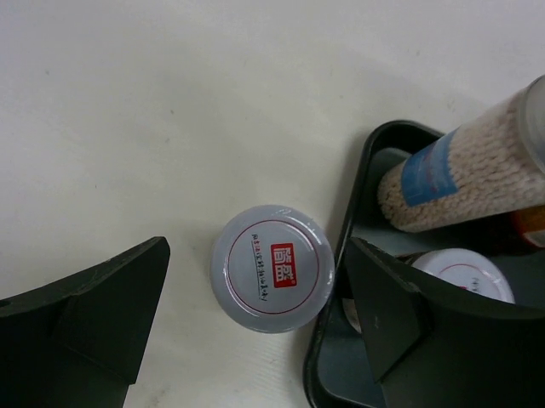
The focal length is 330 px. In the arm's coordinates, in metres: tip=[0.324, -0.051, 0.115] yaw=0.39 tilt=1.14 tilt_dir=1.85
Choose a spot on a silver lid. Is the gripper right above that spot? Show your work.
Silver lid: pixel (273, 263)
Spot straight below the gripper: (252, 248)
Gap right in the picture ≈ 0.010 m
Gap up in the picture ≈ -0.007 m
Picture right, in the arm's axes = (cos(yaw), sin(yaw)) = (cos(0.39), sin(0.39)) = (0.925, 0.380)
Picture up, in the arm's axes = (-sin(yaw), cos(yaw)) = (-0.380, 0.925)
Move = gap right × picture right + gap up × picture up = 0.010 × (0.925, 0.380) + (-0.007) × (-0.380, 0.925) = (0.012, -0.003) m
Goal = tip + move = (0.324, -0.051) + (0.012, -0.003) = (0.336, -0.054) m
Distance to move = √(0.012² + (-0.003)²) = 0.012 m
Lined up (within 0.02 m)? 0.012 < 0.02, so yes
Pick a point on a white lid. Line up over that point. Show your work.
White lid: pixel (464, 268)
Spot straight below the gripper: (252, 248)
Gap right in the picture ≈ 0.113 m
Gap up in the picture ≈ -0.010 m
Picture right, in the arm's axes = (cos(yaw), sin(yaw)) = (cos(0.39), sin(0.39)) = (0.925, 0.380)
Picture up, in the arm's axes = (-sin(yaw), cos(yaw)) = (-0.380, 0.925)
Move = gap right × picture right + gap up × picture up = 0.113 × (0.925, 0.380) + (-0.010) × (-0.380, 0.925) = (0.108, 0.034) m
Goal = tip + move = (0.324, -0.051) + (0.108, 0.034) = (0.432, -0.017) m
Distance to move = √(0.108² + 0.034²) = 0.113 m
Lined up to begin with (within 0.02 m)? 0.113 ≥ 0.02, so no
